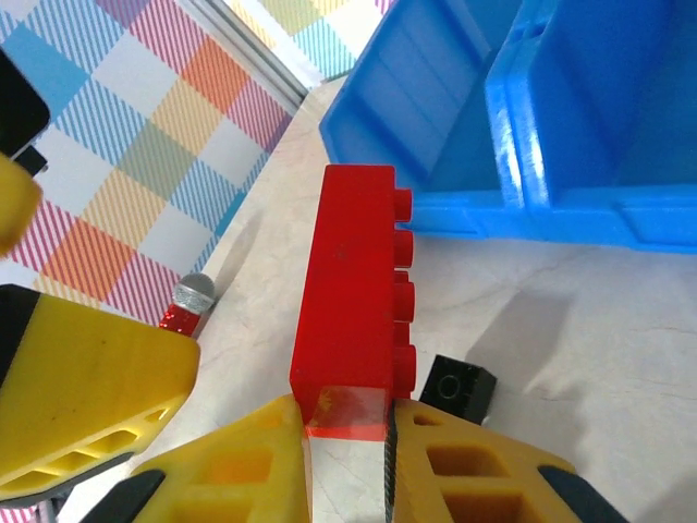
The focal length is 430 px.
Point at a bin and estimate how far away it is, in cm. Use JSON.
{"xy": [511, 142], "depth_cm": 20.8}
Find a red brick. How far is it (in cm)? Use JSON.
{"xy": [354, 289], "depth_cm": 9.1}
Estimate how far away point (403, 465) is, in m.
0.065
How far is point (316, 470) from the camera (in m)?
0.299
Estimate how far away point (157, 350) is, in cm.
11.7
